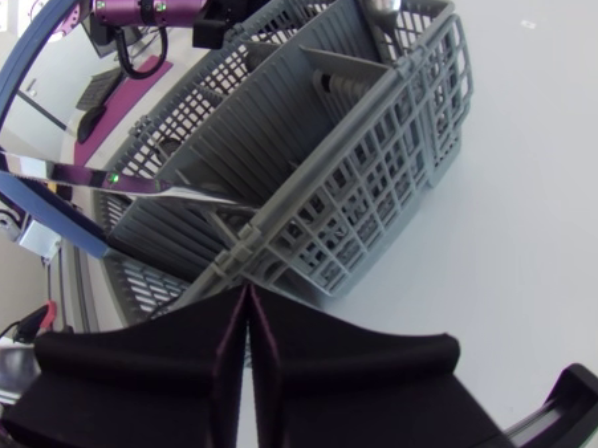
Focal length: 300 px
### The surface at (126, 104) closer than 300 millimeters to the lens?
No.

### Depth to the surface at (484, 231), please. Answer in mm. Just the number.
173

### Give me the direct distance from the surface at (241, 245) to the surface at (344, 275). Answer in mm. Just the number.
91

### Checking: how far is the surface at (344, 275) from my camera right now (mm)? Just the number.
176

